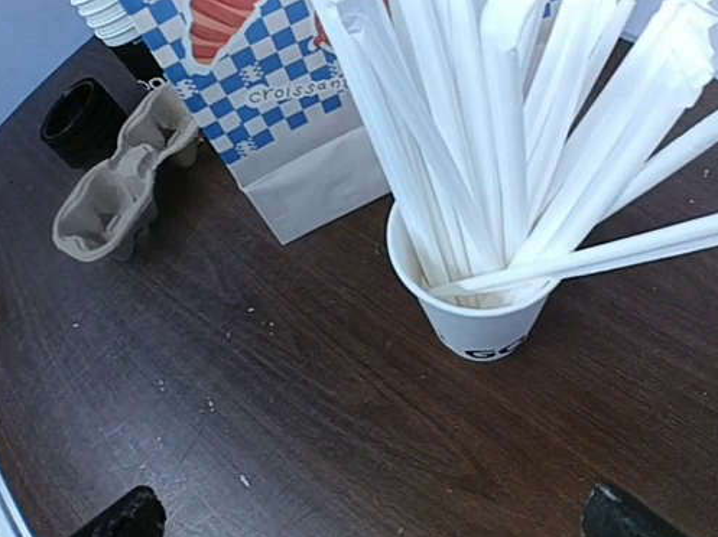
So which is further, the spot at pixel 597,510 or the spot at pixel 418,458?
the spot at pixel 418,458
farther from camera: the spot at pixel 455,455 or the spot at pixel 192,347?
the spot at pixel 192,347
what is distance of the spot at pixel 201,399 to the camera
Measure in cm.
approximately 33.1 cm
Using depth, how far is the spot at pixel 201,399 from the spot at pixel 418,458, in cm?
approximately 15.8 cm
